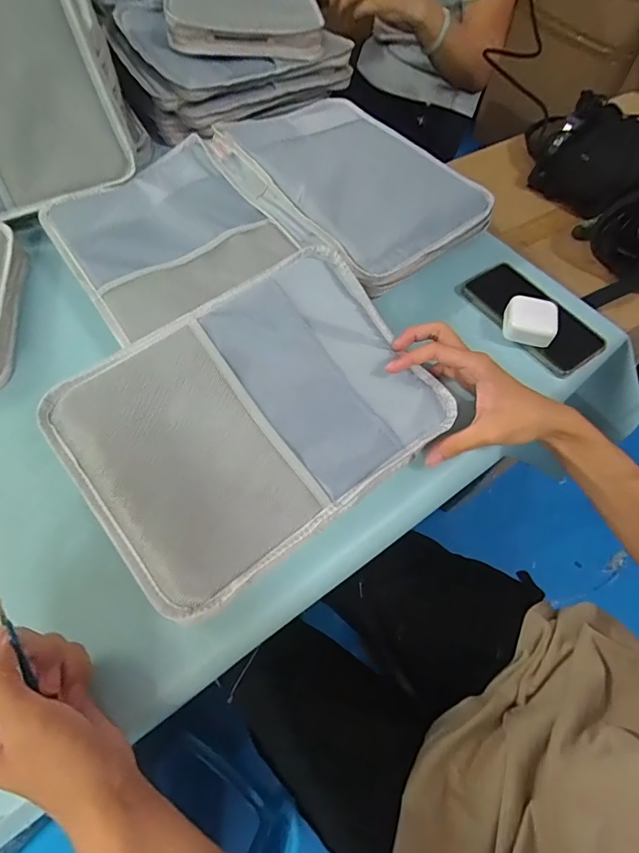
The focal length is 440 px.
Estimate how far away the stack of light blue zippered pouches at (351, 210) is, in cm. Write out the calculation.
Edges: (226, 124), (421, 267)
Physical span ≈ 30.5 cm
Apparent span = sqrt((421 - 226)^2 + (267 - 124)^2) = 242 px
Distance = focal length * physical span / apparent span = 440 * 30.5 / 242 = 55.5 cm
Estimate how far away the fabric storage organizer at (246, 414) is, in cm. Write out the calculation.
Edges: (100, 523), (390, 332)
Physical span ≈ 30.7 cm
Apparent span = sqrt((390 - 100)^2 + (523 - 332)^2) = 347 px
Distance = focal length * physical span / apparent span = 440 * 30.7 / 347 = 38.9 cm
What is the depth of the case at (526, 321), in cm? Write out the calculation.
Edges: (502, 321), (558, 321)
Physical span ≈ 6.3 cm
Apparent span = 558 - 502 = 56 px
Distance = focal length * physical span / apparent span = 440 * 6.3 / 56 = 49.5 cm
